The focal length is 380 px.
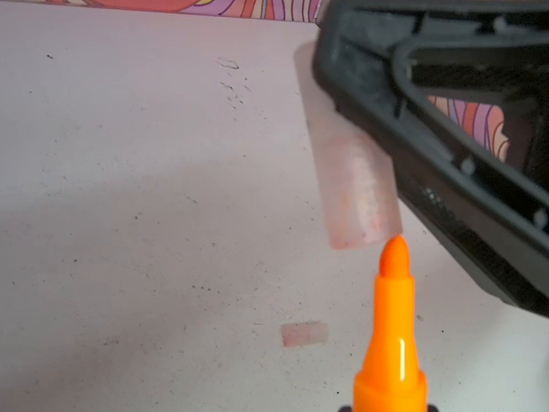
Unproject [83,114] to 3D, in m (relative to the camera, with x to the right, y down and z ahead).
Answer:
(-0.170, -0.079, 0.423)

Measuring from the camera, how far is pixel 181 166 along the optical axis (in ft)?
1.35

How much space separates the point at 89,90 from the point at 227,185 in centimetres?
16.4

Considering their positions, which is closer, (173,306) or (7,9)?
(173,306)

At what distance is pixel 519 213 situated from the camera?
0.06 metres

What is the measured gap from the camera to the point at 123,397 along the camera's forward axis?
0.26m

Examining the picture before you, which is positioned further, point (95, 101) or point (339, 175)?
point (95, 101)

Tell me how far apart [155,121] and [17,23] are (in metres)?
0.17

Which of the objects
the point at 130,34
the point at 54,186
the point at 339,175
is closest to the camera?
the point at 339,175

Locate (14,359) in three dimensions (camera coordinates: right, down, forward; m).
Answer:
(-0.145, 0.085, 0.269)

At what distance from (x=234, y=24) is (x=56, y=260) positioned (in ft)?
1.53

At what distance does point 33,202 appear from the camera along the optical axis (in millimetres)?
344

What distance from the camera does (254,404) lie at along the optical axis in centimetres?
27.4

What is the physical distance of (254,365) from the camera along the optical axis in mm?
292

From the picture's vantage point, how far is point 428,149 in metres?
0.06

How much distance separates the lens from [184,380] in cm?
27.7

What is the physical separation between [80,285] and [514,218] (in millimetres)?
307

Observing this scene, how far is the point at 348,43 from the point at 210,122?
42.1 centimetres

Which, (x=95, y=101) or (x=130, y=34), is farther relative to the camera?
(x=130, y=34)

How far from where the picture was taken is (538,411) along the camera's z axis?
0.31 m

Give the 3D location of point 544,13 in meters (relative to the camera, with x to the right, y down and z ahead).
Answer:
(0.048, -0.033, 0.058)

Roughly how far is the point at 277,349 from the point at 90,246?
0.518ft

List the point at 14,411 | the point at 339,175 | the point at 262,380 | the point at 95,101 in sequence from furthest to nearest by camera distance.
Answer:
the point at 95,101 → the point at 262,380 → the point at 14,411 → the point at 339,175
